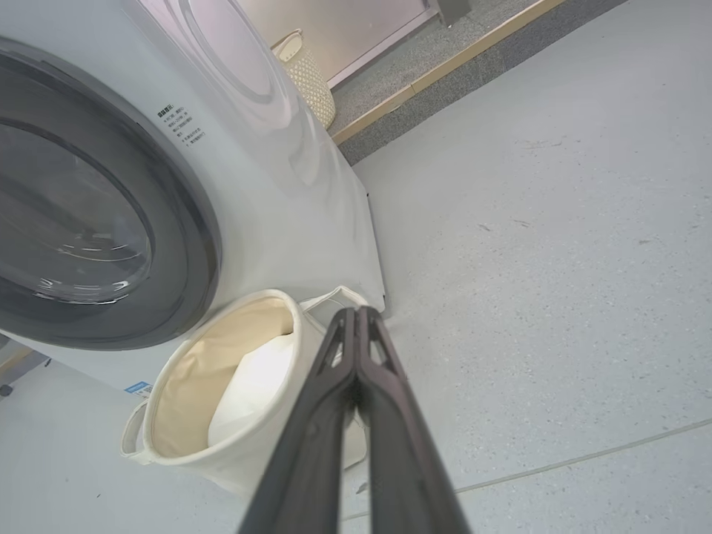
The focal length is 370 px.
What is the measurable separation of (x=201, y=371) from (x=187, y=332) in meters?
0.078

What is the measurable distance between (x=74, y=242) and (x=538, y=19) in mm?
1202

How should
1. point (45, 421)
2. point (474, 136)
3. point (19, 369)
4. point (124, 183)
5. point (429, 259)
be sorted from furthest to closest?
point (19, 369)
point (45, 421)
point (474, 136)
point (429, 259)
point (124, 183)

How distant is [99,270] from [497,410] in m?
0.660

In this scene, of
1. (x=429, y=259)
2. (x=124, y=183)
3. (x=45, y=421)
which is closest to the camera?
(x=124, y=183)

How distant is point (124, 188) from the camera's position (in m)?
0.454

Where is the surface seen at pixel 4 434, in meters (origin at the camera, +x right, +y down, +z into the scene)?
(-1.549, 0.737, 1.542)

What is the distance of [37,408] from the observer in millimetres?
1499

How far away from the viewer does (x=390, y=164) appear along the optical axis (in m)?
1.082

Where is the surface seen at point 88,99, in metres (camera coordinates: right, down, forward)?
(-0.276, -0.174, 0.369)

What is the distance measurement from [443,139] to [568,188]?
41.9 centimetres

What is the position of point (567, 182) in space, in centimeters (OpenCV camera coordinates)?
(40.1, -16.1, 68.9)

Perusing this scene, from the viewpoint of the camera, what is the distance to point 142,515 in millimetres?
755

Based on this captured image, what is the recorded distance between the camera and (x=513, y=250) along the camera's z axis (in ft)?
2.158

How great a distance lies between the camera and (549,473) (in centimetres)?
42.4

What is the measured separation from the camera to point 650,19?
0.852 meters

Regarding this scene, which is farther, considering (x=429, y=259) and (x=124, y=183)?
(x=429, y=259)

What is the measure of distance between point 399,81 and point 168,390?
40.56 inches

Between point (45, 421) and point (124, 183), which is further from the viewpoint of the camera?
point (45, 421)

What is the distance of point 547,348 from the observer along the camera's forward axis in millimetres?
518

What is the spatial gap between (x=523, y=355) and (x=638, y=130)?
501 millimetres

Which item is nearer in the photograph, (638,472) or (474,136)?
(638,472)

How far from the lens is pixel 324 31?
1.275 meters
